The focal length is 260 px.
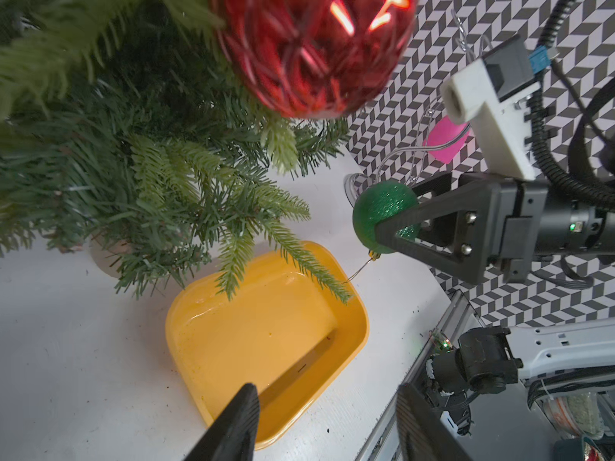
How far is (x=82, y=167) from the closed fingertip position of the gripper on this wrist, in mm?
129

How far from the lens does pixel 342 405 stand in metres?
0.355

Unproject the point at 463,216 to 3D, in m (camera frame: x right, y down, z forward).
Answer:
(0.107, -0.009, 0.177)

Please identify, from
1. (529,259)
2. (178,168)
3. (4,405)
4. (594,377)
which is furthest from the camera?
(594,377)

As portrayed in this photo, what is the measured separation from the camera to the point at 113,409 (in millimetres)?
229

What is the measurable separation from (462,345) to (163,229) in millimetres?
459

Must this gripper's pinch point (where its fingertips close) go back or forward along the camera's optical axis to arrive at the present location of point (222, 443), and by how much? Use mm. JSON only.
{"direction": "back", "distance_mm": 32}

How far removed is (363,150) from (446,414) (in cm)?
61.9

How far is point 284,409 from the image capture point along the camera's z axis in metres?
0.279

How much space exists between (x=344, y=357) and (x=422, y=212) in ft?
0.763

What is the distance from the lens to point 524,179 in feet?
0.572

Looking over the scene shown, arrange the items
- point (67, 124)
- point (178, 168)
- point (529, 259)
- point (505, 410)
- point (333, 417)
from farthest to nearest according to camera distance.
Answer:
point (505, 410) > point (333, 417) > point (529, 259) > point (178, 168) > point (67, 124)

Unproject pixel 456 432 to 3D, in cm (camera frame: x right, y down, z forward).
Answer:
(26.3, 33.5, 44.1)

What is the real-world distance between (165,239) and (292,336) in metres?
0.285

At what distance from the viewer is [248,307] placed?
0.354 m

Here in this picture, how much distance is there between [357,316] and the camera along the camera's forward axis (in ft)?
1.292

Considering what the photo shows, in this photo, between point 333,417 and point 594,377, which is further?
point 594,377

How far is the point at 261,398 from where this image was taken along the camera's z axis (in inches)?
11.91

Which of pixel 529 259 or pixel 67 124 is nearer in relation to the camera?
pixel 67 124

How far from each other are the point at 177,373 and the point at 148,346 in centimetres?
4.0

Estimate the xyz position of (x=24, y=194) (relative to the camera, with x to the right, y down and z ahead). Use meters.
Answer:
(-0.114, -0.013, 0.105)

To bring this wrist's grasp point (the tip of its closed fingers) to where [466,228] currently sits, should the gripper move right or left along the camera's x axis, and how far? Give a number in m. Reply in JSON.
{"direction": "right", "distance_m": 0.108}

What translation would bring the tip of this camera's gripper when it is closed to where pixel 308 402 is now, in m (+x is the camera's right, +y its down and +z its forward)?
(0.000, 0.120, 0.178)

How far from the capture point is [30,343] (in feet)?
0.729

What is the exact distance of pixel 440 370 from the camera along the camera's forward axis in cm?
42.7

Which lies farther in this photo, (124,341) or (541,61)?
(124,341)
